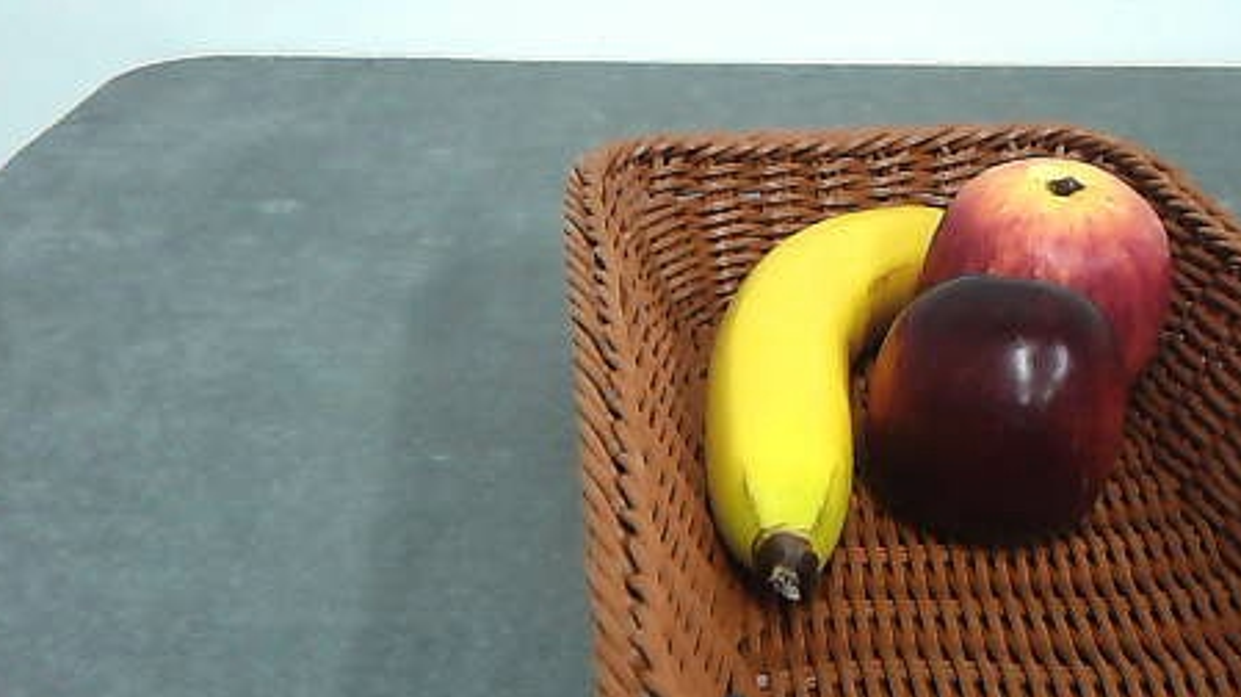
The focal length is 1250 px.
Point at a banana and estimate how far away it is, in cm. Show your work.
Location: (827, 289)
Opposite edges: (712, 356), (849, 399)
Size in pixels = sqrt((849 - 712)**2 + (399 - 356)**2) = 144 px
Physical size ~ 3.8 cm
Distance from the camera = focal length * physical size / size in pixels = 1250 * 3.8 / 144 = 33.0 cm
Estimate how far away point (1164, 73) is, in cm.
70.6
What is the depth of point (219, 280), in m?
0.47
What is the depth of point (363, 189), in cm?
54.9
